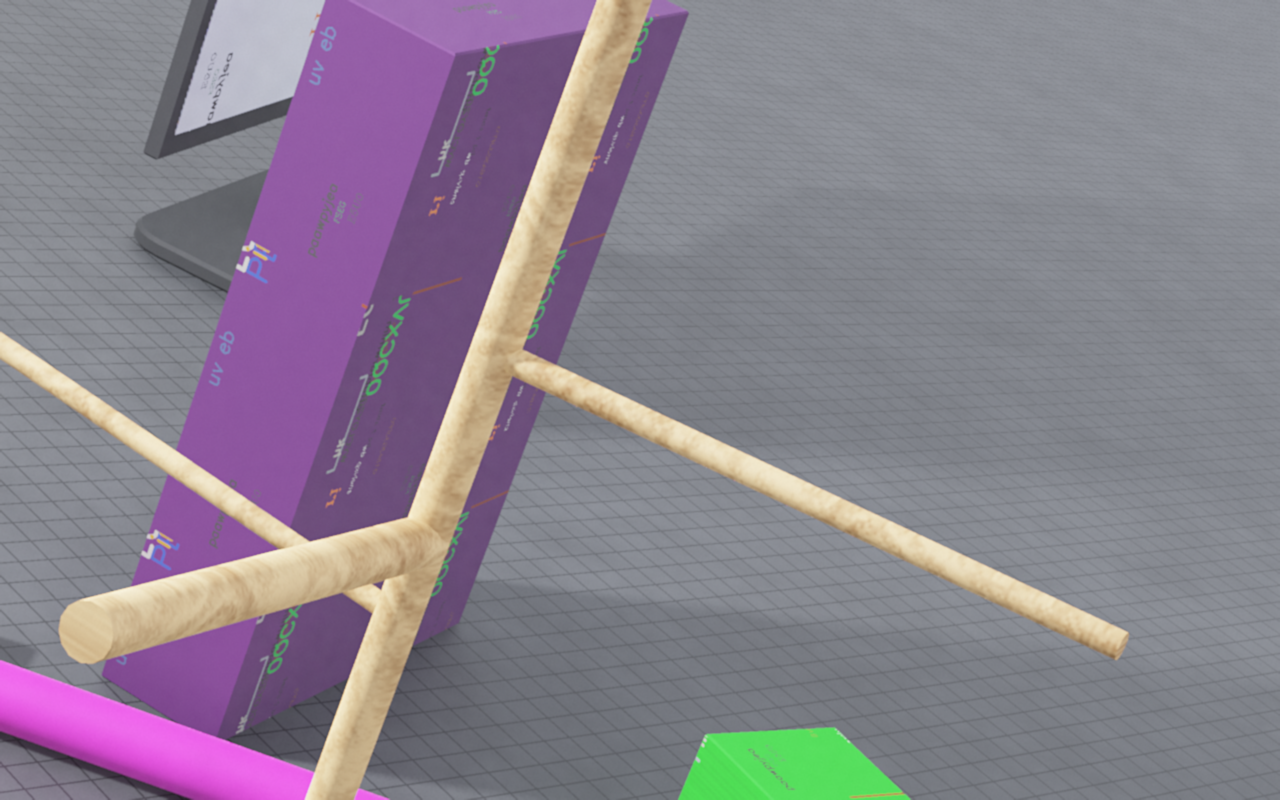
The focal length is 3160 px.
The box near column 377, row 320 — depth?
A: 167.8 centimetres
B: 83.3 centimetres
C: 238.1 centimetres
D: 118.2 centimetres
D
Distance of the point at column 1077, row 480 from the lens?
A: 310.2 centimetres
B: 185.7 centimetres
B
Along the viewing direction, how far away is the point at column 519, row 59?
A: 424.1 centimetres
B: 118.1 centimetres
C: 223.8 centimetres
B
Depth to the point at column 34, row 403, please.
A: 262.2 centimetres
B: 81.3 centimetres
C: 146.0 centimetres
C
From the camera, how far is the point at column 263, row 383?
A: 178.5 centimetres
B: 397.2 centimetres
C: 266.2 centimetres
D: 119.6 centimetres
D
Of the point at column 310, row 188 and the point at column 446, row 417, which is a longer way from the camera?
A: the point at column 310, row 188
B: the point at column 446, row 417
A
